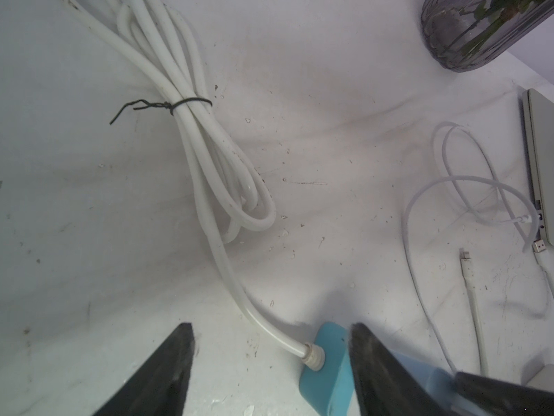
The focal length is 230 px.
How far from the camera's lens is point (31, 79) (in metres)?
0.128

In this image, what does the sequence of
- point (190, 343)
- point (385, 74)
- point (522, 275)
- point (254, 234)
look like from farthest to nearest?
point (522, 275), point (385, 74), point (254, 234), point (190, 343)

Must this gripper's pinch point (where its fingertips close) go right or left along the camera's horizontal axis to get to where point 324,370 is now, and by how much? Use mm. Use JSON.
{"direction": "right", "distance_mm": 31}

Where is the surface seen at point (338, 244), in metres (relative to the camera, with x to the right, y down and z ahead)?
(0.049, 0.027, 0.187)

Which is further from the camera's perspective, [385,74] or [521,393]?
[385,74]

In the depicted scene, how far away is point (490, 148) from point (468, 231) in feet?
0.402

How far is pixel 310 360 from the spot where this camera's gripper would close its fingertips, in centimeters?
7.5

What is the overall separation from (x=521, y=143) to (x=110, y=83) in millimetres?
490

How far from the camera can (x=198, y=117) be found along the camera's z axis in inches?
5.70

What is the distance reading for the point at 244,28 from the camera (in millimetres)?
185

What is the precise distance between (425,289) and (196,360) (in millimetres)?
201

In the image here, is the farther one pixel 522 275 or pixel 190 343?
pixel 522 275

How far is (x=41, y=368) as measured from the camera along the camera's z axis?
0.112 meters

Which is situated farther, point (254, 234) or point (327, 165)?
point (327, 165)

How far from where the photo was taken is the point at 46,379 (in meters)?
0.112

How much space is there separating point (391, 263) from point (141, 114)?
0.717ft

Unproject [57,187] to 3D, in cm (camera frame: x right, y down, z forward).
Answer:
(-11.9, -1.0, 12.5)

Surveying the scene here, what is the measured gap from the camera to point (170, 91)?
143 mm

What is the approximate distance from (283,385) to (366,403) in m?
0.089

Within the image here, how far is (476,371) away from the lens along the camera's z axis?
22.5 cm

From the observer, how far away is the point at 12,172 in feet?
0.390

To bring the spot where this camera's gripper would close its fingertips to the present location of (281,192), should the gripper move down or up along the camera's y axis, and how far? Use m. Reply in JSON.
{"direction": "up", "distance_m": 0.060}

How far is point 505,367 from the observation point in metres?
0.241

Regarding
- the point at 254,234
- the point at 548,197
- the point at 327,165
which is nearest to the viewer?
the point at 254,234

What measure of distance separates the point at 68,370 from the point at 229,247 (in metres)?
0.096

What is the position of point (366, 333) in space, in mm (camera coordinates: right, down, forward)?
(33, 43, 86)

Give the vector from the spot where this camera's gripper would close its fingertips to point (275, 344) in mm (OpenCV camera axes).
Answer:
(-1, 35, 60)
